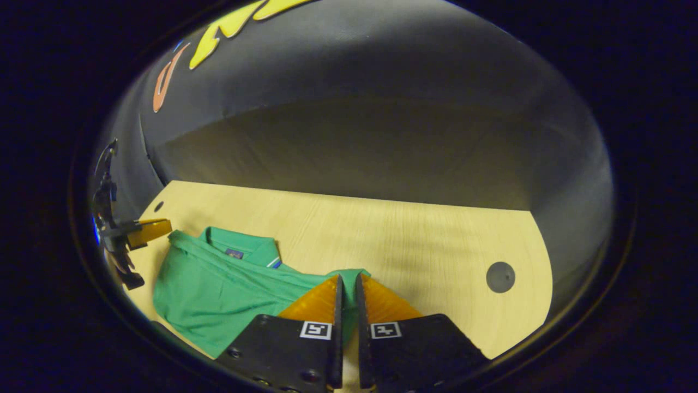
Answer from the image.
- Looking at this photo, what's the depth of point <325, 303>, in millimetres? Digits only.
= 99
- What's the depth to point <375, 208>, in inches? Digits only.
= 9.6
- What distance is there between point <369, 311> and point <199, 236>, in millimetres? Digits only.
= 295
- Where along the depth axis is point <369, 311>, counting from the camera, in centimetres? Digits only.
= 9.0
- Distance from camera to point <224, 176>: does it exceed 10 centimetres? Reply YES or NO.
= YES
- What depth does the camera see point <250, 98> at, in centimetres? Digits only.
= 15.7
